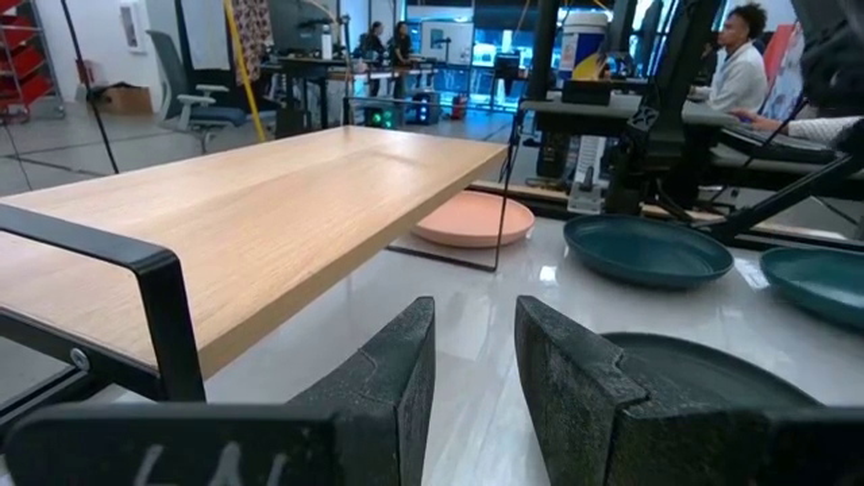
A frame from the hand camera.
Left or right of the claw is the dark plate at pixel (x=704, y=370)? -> right
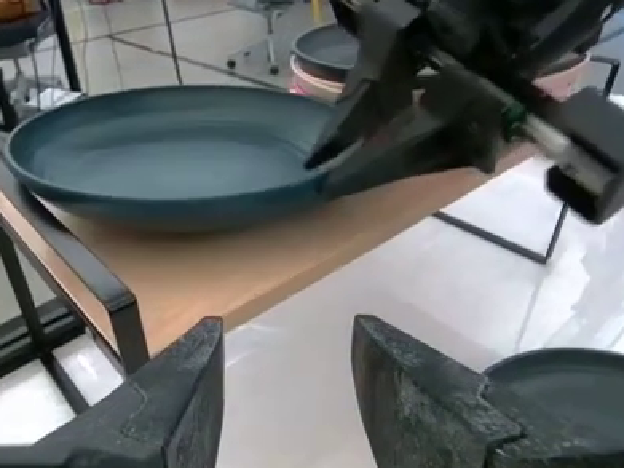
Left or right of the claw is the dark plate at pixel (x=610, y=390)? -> right
